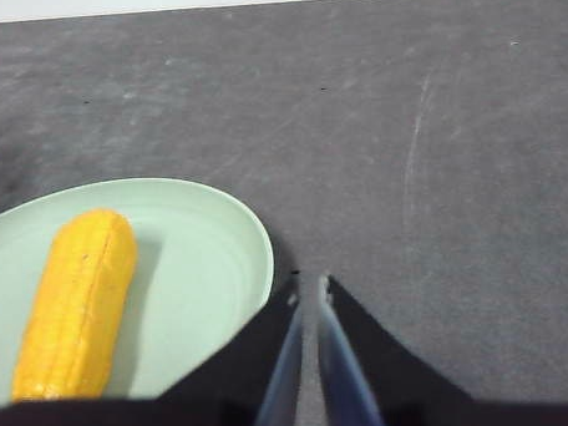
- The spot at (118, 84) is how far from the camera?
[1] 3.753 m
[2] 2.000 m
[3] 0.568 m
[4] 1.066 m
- 3
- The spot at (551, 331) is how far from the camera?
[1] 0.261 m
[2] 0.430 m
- 1
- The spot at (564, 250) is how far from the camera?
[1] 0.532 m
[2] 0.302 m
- 2
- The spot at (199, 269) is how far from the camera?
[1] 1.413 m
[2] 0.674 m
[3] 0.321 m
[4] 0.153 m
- 3
